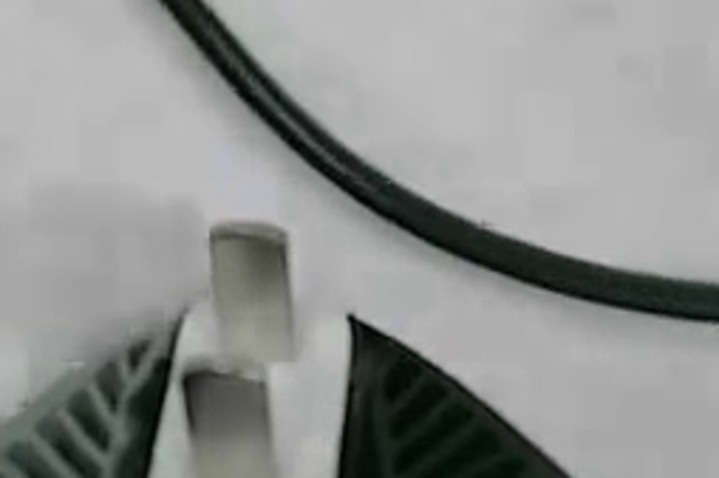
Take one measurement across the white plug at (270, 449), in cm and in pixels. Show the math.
Physical size: about 1.6 cm
Edges: (155, 440), (342, 455)
Size in the image = sqrt((342 - 155)^2 + (455 - 440)^2) = 188 px
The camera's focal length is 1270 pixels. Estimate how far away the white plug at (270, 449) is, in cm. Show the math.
Depth = focal length * physical size / size in the image = 1270 * 1.6 / 188 = 10.8 cm
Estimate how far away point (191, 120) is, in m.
0.127
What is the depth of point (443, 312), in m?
0.132
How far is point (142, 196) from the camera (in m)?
0.130
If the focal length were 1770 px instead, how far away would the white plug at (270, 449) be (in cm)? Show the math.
Depth = focal length * physical size / size in the image = 1770 * 1.6 / 188 = 15.1 cm
